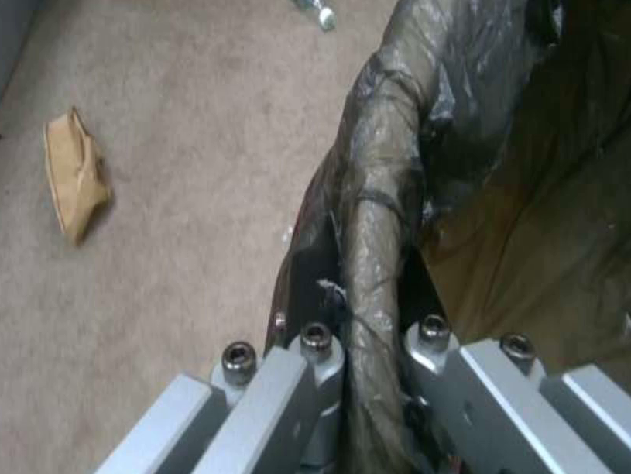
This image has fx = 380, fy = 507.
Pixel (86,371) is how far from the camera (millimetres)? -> approximately 471 millimetres
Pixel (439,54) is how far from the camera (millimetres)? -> approximately 130 millimetres
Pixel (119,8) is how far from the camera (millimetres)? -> approximately 876 millimetres
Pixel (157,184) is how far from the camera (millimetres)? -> approximately 626 millimetres
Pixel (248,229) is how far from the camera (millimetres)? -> approximately 592 millimetres
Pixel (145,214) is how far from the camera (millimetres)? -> approximately 595 millimetres
